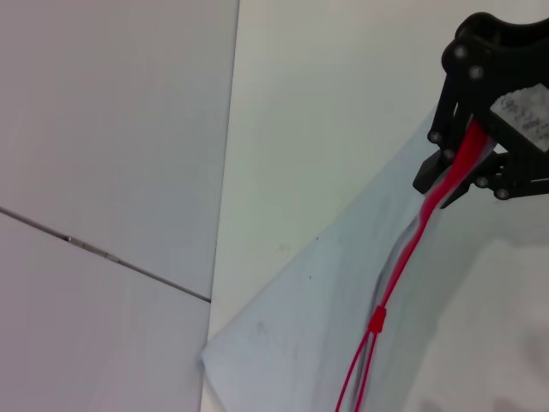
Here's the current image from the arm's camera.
Range to the small slider seen at (377, 320)? Answer: 15.4 in
what depth is the surface at (69, 307) at Answer: 14.0 in
Estimate how far the surface at (438, 383) lies from the small slider seen at (377, 320) in the physical scene. Answer: 2.4 in
Farther one, the surface at (533, 363) or the surface at (394, 233)? Answer: the surface at (394, 233)
Note to self: check how much farther the surface at (246, 123) is from the camera than the surface at (506, 273). Answer: 7.7 in
Depth estimate for the surface at (438, 383), please. Answer: 13.9 in
Where along the depth axis is the surface at (99, 308), counting from the camera? Answer: 14.9 in
